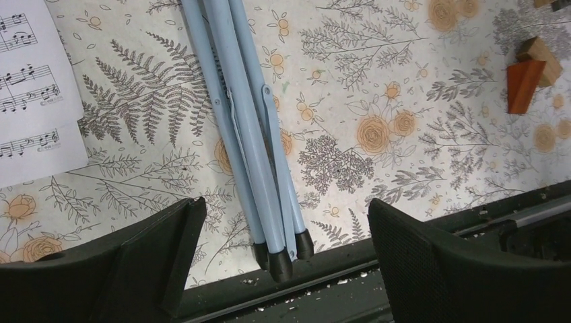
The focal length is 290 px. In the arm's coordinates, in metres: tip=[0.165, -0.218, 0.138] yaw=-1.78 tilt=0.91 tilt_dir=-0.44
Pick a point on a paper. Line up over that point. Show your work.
Paper: pixel (38, 156)
Where the gripper would land: (252, 187)
Error right in the picture ≈ -0.162 m
Error up in the picture ≈ 0.024 m
Picture right, in the arm's axes = (cos(yaw), sin(yaw)) = (cos(-1.78), sin(-1.78)) = (-0.208, -0.978)
Picture up, in the arm's axes = (-sin(yaw), cos(yaw)) = (0.978, -0.208)
Move = error right × picture right + error up × picture up = -0.162 × (-0.208, -0.978) + 0.024 × (0.978, -0.208) = (0.057, 0.153) m
Target = tip + move = (0.165, -0.218) + (0.057, 0.153) = (0.222, -0.065) m
Length of the move = √(0.057² + 0.153²) = 0.163 m
Lined up to begin with (within 0.02 m)? 0.163 ≥ 0.02, so no
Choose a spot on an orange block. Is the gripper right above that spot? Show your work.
Orange block: pixel (524, 72)
Where the gripper would land: (252, 187)
Error right in the picture ≈ 0.334 m
Error up in the picture ≈ 0.133 m
Picture right, in the arm's axes = (cos(yaw), sin(yaw)) = (cos(-1.78), sin(-1.78)) = (-0.208, -0.978)
Picture up, in the arm's axes = (-sin(yaw), cos(yaw)) = (0.978, -0.208)
Move = error right × picture right + error up × picture up = 0.334 × (-0.208, -0.978) + 0.133 × (0.978, -0.208) = (0.061, -0.354) m
Target = tip + move = (0.165, -0.218) + (0.061, -0.354) = (0.226, -0.572) m
Length of the move = √(0.061² + (-0.354)²) = 0.359 m
Lined up (within 0.02 m)? 0.359 ≥ 0.02, so no
